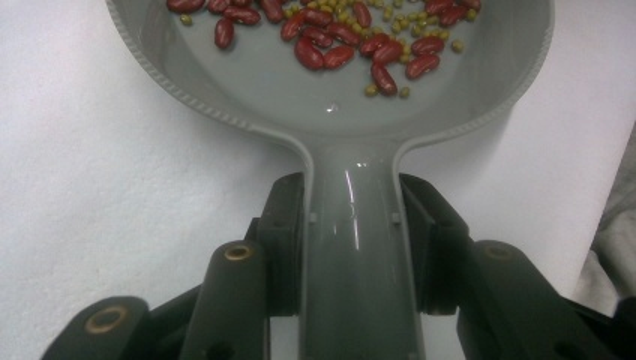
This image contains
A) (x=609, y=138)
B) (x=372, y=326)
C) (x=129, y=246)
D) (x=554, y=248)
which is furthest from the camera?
(x=609, y=138)

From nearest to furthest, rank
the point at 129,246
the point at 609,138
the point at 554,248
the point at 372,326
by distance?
the point at 372,326
the point at 129,246
the point at 554,248
the point at 609,138

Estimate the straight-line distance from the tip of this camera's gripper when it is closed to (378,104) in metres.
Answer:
0.047

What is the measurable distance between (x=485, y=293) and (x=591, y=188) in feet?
0.413

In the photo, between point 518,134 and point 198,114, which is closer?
point 198,114

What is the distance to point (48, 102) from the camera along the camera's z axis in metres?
0.128

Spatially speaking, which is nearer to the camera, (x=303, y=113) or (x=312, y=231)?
(x=312, y=231)

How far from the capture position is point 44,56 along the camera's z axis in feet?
0.441

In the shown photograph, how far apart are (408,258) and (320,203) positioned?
0.027 meters

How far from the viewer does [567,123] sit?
0.512 feet

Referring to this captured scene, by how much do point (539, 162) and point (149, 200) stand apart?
6.50 inches

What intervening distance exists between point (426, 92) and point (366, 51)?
31 mm

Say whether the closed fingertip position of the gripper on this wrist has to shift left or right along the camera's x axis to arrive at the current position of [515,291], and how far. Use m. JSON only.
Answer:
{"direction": "right", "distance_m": 0.026}

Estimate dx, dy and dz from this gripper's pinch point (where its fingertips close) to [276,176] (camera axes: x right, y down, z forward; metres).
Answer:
(-0.025, -0.009, 0.009)

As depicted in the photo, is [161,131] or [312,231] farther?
[161,131]

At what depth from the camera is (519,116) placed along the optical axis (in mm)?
154

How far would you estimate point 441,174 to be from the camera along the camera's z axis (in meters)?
0.136

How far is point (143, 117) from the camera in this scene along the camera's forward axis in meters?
0.130

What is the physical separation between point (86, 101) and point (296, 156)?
90mm

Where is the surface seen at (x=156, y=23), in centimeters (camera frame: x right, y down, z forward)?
(-6.1, -6.0, 12.3)

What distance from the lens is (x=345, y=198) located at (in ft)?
0.288

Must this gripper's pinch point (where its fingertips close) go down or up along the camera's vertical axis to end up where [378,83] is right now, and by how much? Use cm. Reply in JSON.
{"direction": "up", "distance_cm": 4.8}

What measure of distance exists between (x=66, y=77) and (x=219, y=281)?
0.126 metres

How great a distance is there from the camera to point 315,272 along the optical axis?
79mm

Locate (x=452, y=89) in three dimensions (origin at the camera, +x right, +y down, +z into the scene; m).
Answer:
(0.058, -0.039, 0.140)

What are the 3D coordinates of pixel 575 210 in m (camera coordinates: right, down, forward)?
(0.112, 0.013, 0.141)

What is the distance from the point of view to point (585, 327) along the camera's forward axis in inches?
2.00
